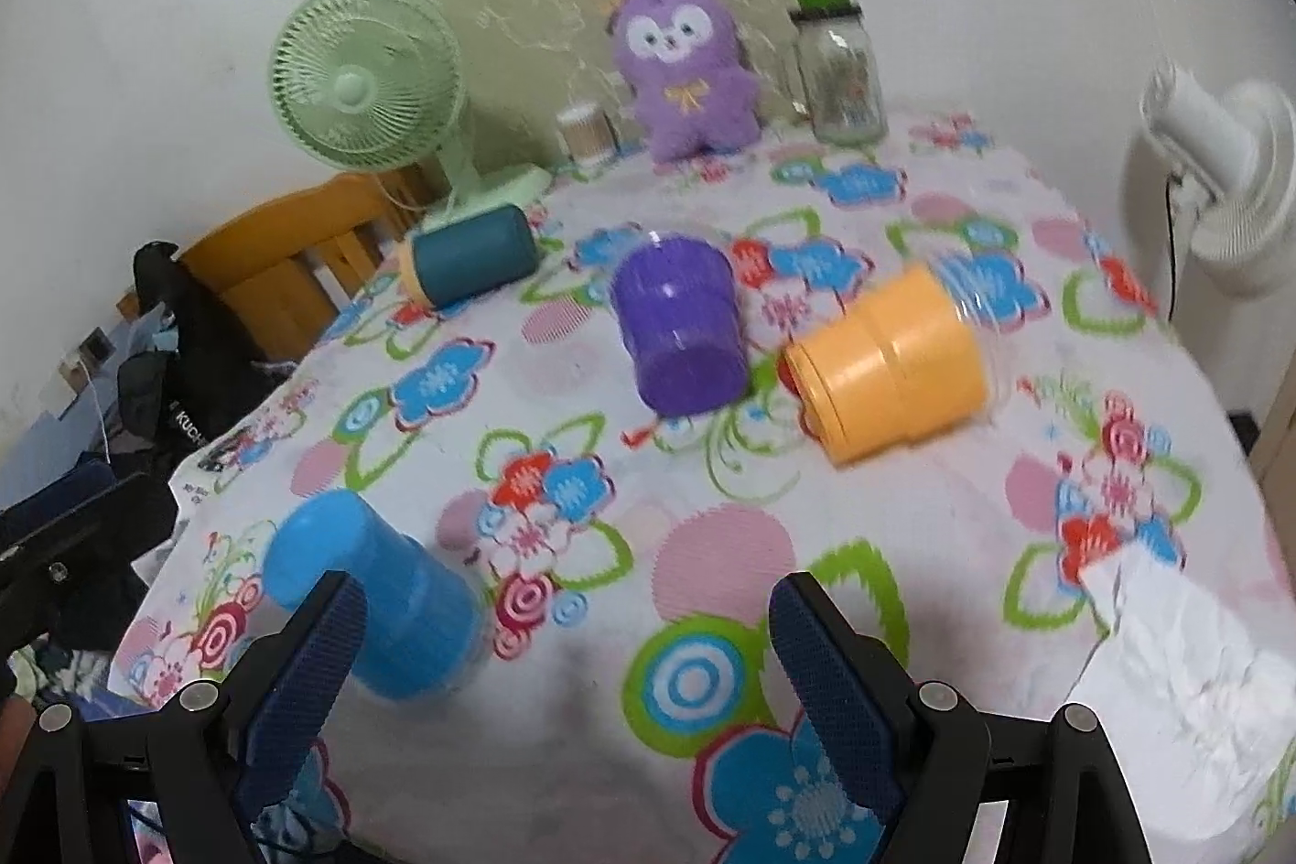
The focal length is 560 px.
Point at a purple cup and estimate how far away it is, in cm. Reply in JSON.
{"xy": [675, 301], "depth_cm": 25.7}
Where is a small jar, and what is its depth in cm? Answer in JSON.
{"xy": [833, 45], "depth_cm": 38.4}
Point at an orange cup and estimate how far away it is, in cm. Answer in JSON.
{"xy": [903, 367], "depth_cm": 18.3}
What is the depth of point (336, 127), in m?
0.487
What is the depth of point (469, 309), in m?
0.463
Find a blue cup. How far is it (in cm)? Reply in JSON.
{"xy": [426, 620], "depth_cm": 20.3}
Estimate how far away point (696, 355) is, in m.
0.248
